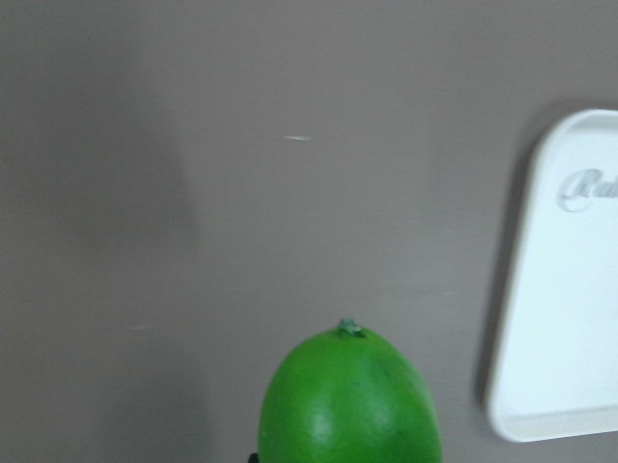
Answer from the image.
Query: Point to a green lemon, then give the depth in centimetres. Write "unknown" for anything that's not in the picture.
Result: (348, 404), 11 cm
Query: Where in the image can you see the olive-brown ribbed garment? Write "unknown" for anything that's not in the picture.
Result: unknown
